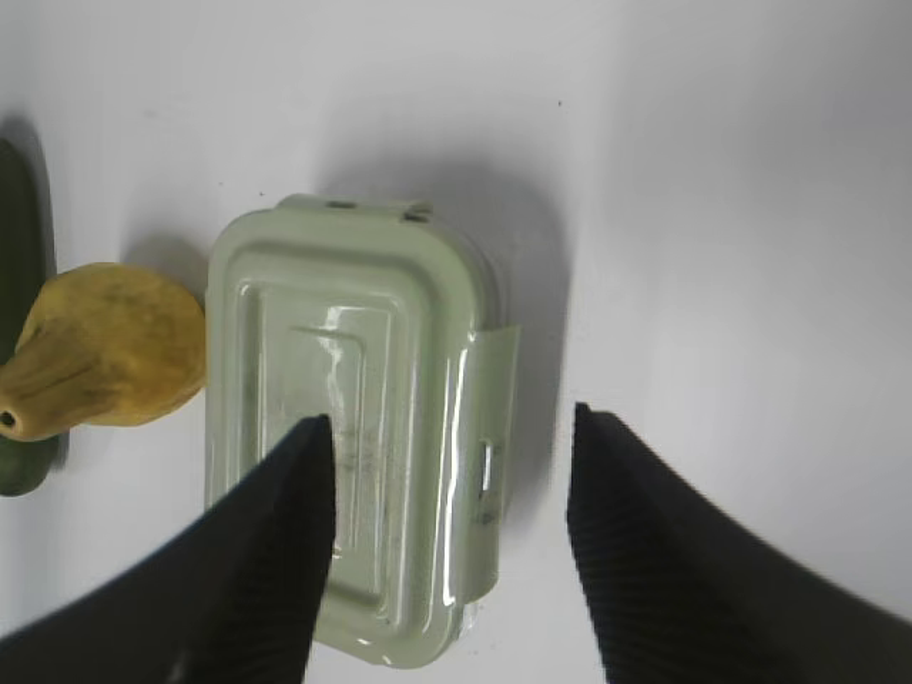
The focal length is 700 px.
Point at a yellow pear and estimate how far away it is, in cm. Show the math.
Pixel: (111, 341)
Opposite edges: (102, 264), (102, 423)
Apparent size = 423 - 264 = 159 px
Physical size ≈ 6.3 cm
Distance from the camera = focal length × physical size / apparent size = 700 × 6.3 / 159 = 27.7 cm
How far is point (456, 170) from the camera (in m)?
0.247
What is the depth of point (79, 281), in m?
0.275
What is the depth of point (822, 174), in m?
0.198
